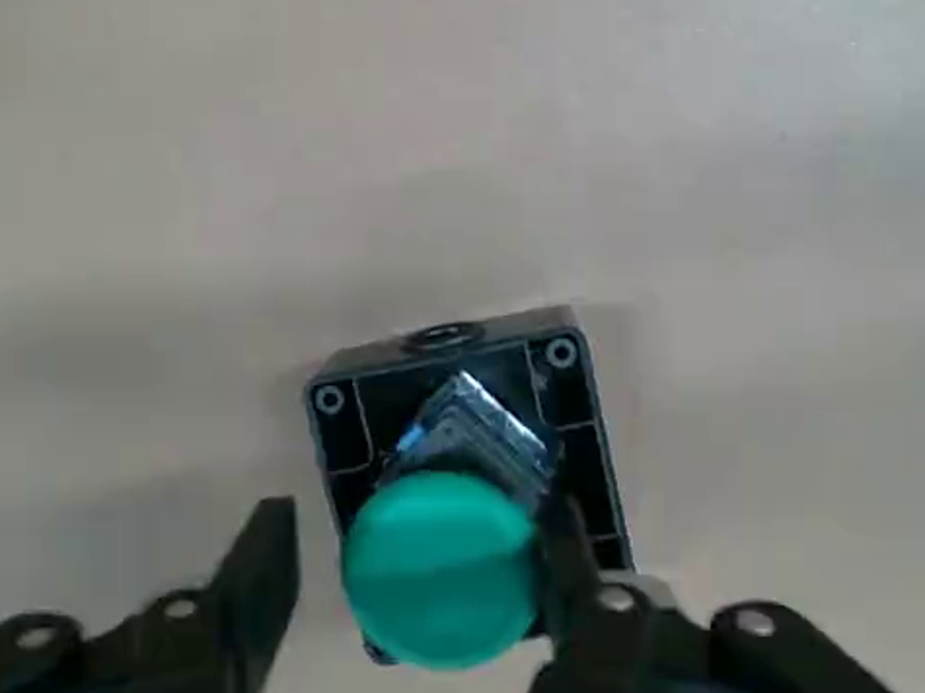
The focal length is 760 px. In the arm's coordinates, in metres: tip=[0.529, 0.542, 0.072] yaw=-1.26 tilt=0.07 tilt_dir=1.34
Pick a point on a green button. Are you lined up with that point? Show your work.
Green button: pixel (441, 569)
Spot straight below the gripper: (422, 522)
Gap right in the image ~ 0.004 m
Gap up in the image ~ -0.002 m
Image right, in the arm's axes = (cos(yaw), sin(yaw)) = (cos(-1.26), sin(-1.26)) = (0.306, -0.952)
Image up, in the arm's axes = (-sin(yaw), cos(yaw)) = (0.952, 0.306)
Move = gap right * image right + gap up * image up = 0.004 * (0.306, -0.952) + (-0.002) * (0.952, 0.306) = (-0.001, -0.004) m
New position = tip + move = (0.529, 0.542) + (-0.001, -0.004) = (0.528, 0.538) m
Length of the move = sqrt((-0.001)**2 + (-0.004)**2) = 0.004 m
Lined up (within 0.02 m)? 0.004 < 0.02, so yes
